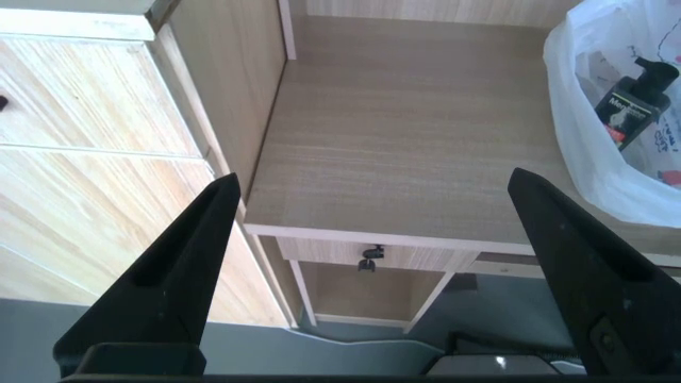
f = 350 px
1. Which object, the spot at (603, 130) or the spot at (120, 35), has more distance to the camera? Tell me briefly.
The more distant is the spot at (603, 130).
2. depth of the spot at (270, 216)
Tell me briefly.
Approximately 44.0 cm.
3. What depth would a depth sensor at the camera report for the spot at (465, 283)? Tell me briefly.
112.0 cm.
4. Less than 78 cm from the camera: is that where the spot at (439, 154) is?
yes
